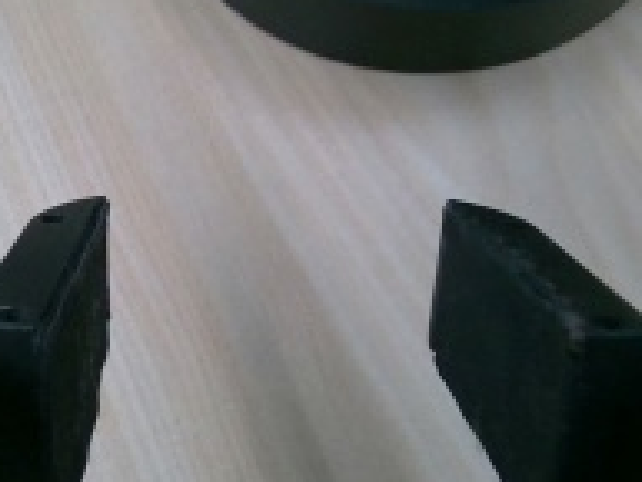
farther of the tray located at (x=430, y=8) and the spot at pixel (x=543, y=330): the tray located at (x=430, y=8)
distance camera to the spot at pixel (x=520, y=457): 8.5 cm
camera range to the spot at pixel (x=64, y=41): 18.6 cm
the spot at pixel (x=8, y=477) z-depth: 7.0 cm
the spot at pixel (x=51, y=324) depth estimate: 7.0 cm
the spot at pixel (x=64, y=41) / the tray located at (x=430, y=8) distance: 9.6 cm
